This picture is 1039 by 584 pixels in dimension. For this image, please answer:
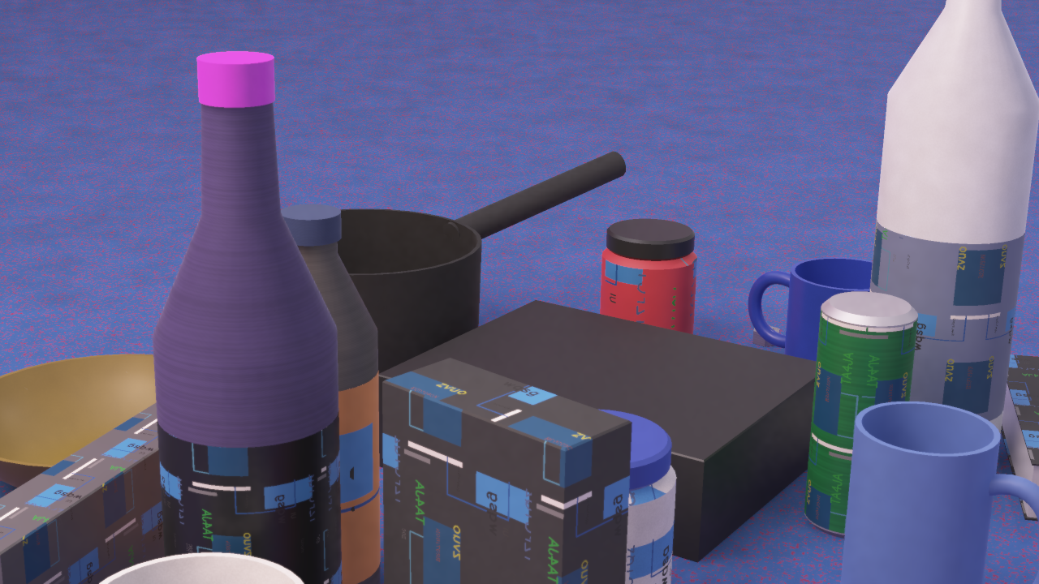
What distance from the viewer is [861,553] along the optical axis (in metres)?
0.767

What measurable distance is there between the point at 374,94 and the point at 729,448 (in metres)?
1.349

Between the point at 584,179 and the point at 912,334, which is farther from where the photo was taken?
the point at 584,179

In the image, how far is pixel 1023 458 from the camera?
3.134ft

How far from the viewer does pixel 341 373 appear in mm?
766

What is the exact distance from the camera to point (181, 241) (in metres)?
1.446

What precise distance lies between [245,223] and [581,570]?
19.0cm

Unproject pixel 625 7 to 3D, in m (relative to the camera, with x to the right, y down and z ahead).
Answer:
(0.202, -0.544, 3.011)

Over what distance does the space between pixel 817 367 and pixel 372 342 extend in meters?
0.264

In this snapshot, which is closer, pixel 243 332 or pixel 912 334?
pixel 243 332

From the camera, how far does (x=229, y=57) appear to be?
622 millimetres

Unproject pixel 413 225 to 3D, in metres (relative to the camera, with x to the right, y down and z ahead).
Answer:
(-0.080, -0.051, 1.195)

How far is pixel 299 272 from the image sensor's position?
642 mm

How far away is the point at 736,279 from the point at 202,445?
79.9 centimetres

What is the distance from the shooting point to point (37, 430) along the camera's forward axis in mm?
992

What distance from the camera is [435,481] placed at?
0.623 meters

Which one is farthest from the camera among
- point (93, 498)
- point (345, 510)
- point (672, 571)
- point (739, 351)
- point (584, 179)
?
point (584, 179)
